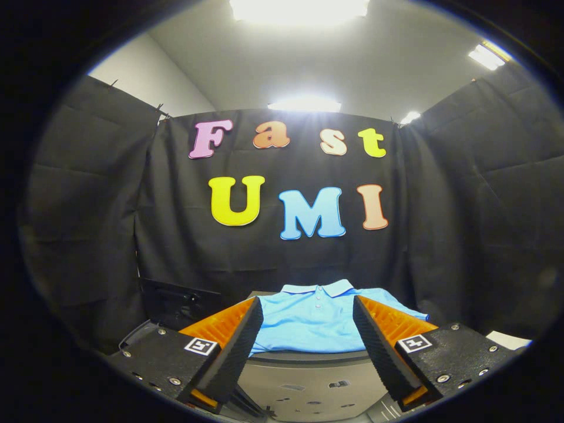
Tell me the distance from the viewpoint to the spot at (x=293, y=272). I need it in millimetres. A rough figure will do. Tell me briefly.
The spot at (x=293, y=272) sits about 970 mm away.
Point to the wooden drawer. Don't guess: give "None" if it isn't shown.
None
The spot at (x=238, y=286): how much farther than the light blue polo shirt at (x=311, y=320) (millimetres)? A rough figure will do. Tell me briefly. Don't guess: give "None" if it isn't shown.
The spot at (x=238, y=286) sits 658 mm further back.
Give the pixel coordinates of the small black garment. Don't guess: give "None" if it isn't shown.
None
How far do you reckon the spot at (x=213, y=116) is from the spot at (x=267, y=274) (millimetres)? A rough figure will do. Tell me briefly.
Roughly 1234 mm in a straight line.
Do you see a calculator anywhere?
No
